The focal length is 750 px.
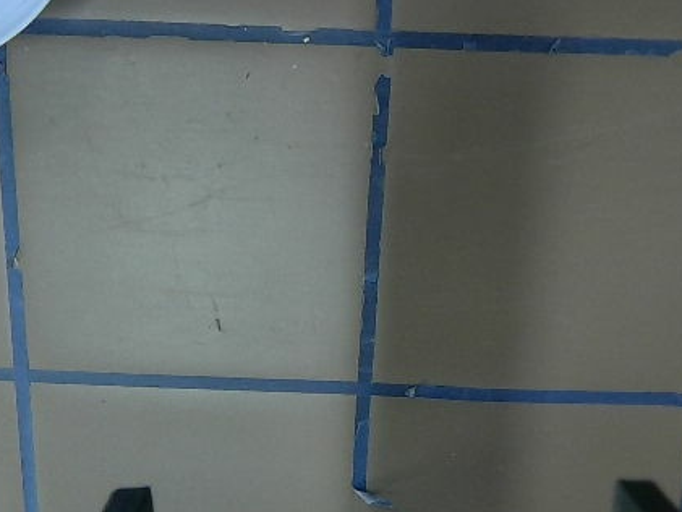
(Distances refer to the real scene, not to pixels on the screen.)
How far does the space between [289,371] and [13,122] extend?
0.245m

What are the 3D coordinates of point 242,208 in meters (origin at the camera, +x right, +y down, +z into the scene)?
(-0.065, -0.031, 0.488)

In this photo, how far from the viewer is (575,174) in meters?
0.485

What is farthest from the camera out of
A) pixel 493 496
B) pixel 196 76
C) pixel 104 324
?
pixel 493 496

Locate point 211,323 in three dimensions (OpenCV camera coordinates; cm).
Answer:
(-8.9, 4.6, 51.3)

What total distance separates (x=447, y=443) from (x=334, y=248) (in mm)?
166

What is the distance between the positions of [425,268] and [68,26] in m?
0.273

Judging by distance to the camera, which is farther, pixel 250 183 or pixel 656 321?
pixel 656 321

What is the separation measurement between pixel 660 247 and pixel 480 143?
13.9cm

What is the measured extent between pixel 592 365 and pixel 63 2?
0.419 meters

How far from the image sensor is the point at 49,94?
46.5 cm

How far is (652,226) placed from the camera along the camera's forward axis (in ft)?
1.627

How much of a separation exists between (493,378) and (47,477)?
0.329 metres

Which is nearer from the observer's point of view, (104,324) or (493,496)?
(104,324)

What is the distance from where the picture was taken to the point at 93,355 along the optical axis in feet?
1.702

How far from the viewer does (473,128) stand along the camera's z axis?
47.5 centimetres

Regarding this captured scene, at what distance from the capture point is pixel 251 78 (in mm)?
464

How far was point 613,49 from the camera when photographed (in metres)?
0.461

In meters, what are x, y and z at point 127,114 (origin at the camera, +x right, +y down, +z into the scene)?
(-0.135, -0.090, 0.469)

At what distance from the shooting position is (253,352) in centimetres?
52.0

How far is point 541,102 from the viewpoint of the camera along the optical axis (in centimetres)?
47.1

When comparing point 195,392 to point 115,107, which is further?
point 195,392

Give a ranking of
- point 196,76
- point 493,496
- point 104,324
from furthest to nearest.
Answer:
point 493,496 > point 104,324 > point 196,76
